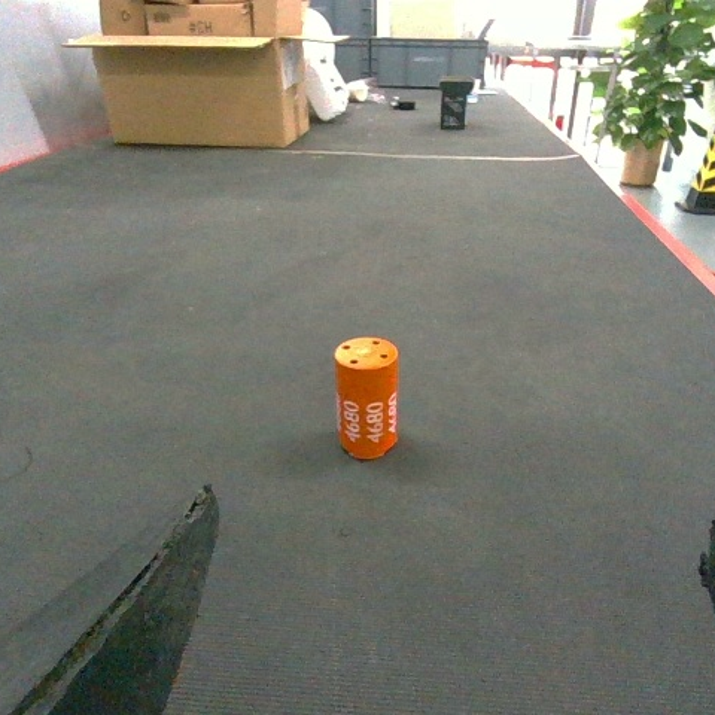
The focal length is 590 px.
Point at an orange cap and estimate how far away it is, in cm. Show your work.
Location: (365, 361)
Endpoints: (366, 337), (366, 459)
Size in the image = 459 - 337 = 122 px
Actual size ≈ 9.1 cm
Depth = focal length × actual size / size in the image = 590 × 9.1 / 122 = 44.0 cm
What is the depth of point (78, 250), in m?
0.848
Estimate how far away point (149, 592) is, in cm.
7.8
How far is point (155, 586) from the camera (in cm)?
8.0
